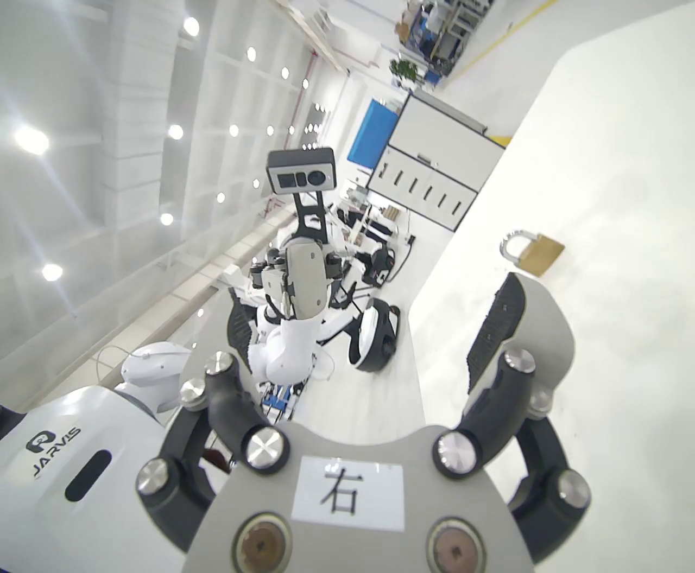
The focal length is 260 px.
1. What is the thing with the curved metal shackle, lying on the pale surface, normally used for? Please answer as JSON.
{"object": "padlock", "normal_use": "securing things such as doors, lockers or chests"}
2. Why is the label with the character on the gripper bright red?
It isn't red; the label is white.
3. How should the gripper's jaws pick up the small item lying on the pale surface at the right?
Grip the solid body by its sides, gently.
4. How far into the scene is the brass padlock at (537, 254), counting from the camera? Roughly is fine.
0.3 meters
